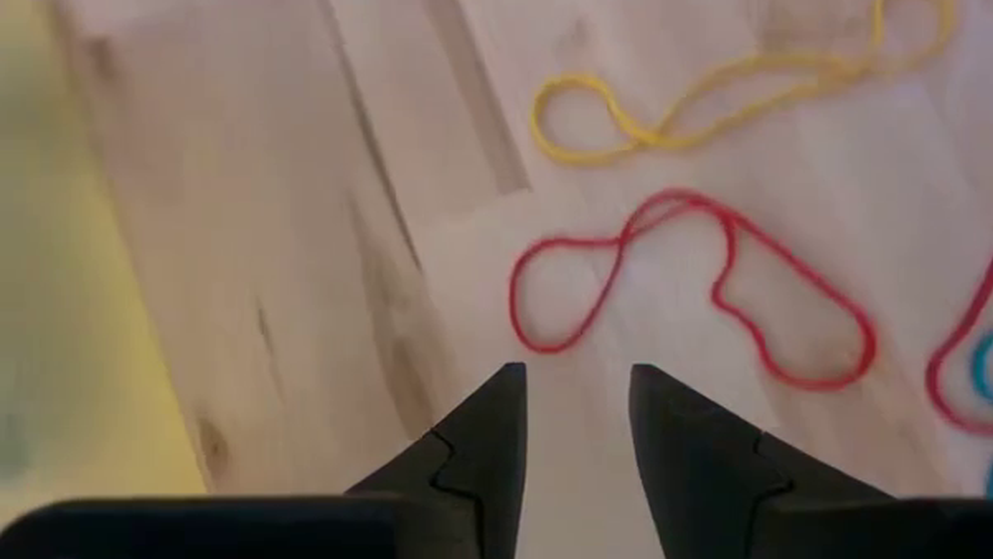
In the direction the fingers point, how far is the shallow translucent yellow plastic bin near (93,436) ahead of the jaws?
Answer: About 5 centimeters along the axis.
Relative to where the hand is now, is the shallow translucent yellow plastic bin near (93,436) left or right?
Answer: Left.
